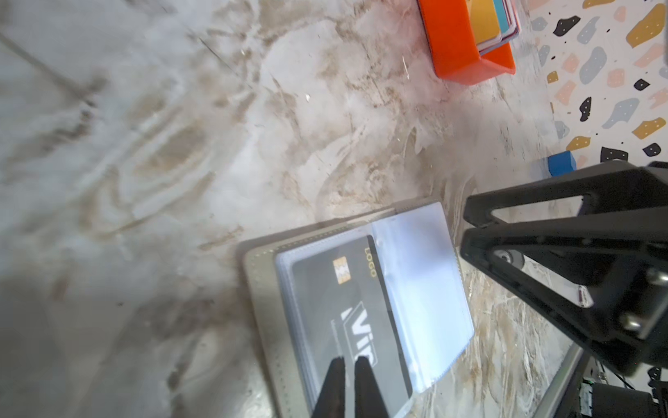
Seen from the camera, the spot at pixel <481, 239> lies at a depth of 5 inches.
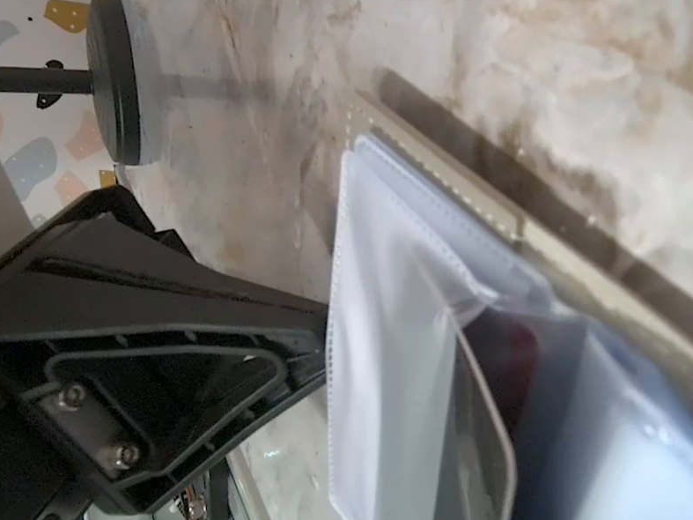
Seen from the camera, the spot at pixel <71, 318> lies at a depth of 6 inches.
